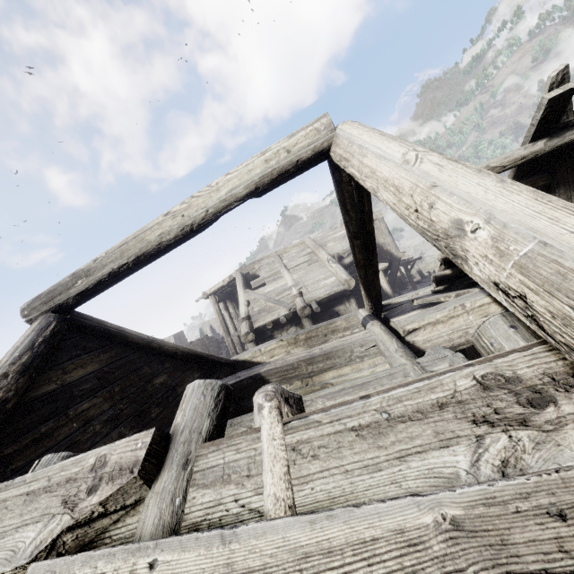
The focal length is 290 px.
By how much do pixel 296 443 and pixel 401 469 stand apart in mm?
428

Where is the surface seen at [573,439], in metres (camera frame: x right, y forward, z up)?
(0.91, 0.91, -0.48)

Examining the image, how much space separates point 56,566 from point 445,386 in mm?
1631

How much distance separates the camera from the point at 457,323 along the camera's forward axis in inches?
210

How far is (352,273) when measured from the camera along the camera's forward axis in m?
17.3

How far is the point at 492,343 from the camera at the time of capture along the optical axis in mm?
1350

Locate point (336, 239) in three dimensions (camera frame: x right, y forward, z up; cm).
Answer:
(280, 1616, 270)

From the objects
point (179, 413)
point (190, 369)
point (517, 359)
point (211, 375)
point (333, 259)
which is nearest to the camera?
point (517, 359)

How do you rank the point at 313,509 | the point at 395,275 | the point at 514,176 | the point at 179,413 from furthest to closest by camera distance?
1. the point at 395,275
2. the point at 514,176
3. the point at 179,413
4. the point at 313,509

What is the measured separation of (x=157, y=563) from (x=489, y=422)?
124 centimetres

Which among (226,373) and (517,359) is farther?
(226,373)

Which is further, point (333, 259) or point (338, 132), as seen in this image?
point (333, 259)

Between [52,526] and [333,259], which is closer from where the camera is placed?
[52,526]

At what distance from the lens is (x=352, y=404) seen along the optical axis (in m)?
1.29

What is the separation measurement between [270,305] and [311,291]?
1941mm

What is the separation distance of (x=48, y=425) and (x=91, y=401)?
655 millimetres

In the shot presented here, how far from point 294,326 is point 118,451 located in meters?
11.2

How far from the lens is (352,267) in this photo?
1970 centimetres

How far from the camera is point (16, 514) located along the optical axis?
1306 mm

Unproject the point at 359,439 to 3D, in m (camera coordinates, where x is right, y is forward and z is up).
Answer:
(0.29, 1.16, -0.61)

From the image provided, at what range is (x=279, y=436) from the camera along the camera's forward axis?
1283 millimetres

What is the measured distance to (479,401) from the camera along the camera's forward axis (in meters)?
1.10

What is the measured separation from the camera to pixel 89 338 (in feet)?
15.1
